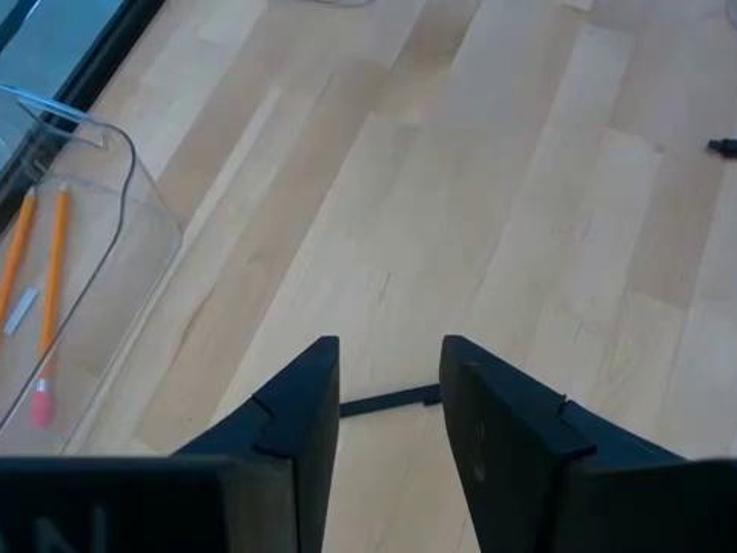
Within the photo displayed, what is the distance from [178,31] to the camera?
46.8 centimetres

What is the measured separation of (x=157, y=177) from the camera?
41.8 centimetres

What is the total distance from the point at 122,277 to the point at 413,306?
233 mm

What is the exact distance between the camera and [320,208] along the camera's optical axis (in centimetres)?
40.3

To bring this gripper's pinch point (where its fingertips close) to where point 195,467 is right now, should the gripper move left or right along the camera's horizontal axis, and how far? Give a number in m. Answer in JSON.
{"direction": "left", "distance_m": 0.017}

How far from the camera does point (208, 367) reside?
0.363 metres

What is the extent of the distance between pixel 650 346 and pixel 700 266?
0.076m

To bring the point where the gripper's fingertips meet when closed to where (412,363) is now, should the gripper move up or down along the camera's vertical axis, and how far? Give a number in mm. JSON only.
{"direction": "down", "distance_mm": 42}

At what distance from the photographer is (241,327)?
0.372m

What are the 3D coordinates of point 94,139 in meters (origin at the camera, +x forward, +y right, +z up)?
(0.432, -0.246, 0.123)

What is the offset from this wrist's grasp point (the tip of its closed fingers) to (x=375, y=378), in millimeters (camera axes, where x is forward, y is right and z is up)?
(247, 0, -53)

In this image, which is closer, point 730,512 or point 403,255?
point 730,512

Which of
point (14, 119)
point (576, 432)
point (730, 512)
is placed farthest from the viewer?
point (14, 119)

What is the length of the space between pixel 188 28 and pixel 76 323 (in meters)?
0.296

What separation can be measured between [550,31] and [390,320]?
304mm

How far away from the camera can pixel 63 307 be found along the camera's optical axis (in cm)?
38.0

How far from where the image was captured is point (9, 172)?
40.8cm

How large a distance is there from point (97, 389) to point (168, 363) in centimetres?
5.6

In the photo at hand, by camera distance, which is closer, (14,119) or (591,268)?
(591,268)

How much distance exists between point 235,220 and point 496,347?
226 millimetres

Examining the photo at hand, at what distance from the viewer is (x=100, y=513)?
34 millimetres

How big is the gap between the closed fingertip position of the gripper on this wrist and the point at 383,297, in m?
0.267

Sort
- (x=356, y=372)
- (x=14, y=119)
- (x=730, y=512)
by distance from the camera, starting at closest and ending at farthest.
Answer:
(x=730, y=512) → (x=356, y=372) → (x=14, y=119)

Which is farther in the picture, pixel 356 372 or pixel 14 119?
pixel 14 119

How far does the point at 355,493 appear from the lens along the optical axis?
33.2 cm

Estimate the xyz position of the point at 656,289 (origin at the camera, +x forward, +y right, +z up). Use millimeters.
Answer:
(373, 211, -10)

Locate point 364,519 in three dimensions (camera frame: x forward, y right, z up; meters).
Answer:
(0.326, -0.003, -0.161)
